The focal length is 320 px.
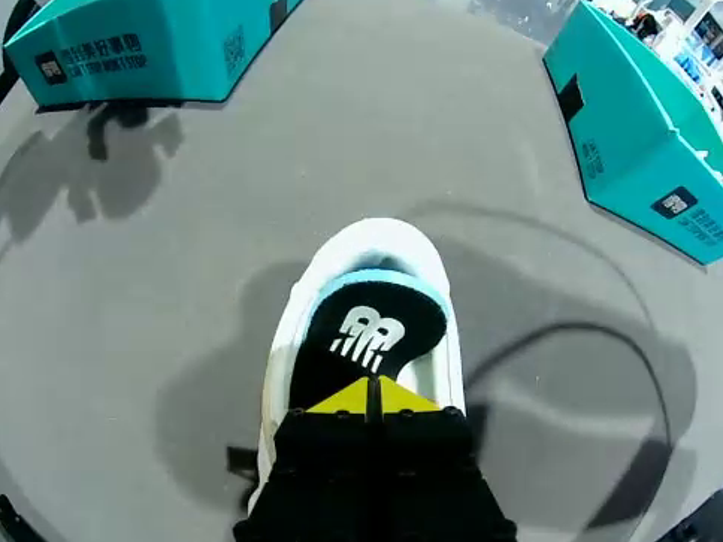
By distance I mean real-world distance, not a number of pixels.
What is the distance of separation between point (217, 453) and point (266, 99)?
304 millimetres

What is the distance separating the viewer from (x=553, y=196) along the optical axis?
0.276m

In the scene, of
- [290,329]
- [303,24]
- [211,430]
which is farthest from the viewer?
[303,24]

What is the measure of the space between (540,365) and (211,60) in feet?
1.258

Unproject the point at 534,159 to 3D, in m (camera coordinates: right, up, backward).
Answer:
(0.184, 0.120, -0.289)

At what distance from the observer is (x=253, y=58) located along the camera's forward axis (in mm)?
285

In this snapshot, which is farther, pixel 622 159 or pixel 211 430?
pixel 622 159

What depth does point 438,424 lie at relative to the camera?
71mm

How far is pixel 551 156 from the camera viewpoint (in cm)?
29.6

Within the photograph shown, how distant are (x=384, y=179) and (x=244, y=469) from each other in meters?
0.244

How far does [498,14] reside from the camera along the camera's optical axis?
413 millimetres

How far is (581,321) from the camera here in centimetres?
23.7

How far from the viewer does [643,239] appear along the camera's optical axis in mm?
284

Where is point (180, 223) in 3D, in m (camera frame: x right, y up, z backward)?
(-0.144, 0.037, -0.220)

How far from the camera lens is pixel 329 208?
239 millimetres

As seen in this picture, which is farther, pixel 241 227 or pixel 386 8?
pixel 386 8

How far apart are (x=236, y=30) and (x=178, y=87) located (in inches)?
3.14
